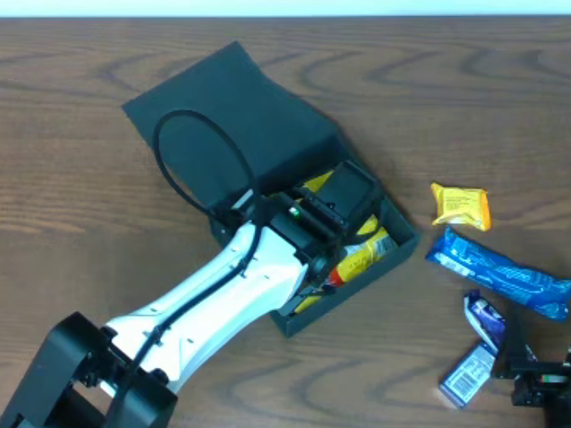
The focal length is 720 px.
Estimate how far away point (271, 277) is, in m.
0.558
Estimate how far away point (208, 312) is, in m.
0.513
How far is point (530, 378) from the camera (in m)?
0.691
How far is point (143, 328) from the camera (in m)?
0.485
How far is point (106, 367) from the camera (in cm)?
48.2
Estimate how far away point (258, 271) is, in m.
0.555
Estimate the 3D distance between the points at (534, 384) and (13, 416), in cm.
46.8
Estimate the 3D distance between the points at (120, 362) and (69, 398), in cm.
6.2
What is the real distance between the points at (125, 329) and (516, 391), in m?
0.432
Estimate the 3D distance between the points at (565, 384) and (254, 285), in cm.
33.7
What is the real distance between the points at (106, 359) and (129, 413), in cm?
5.0
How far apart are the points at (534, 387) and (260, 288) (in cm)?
30.6
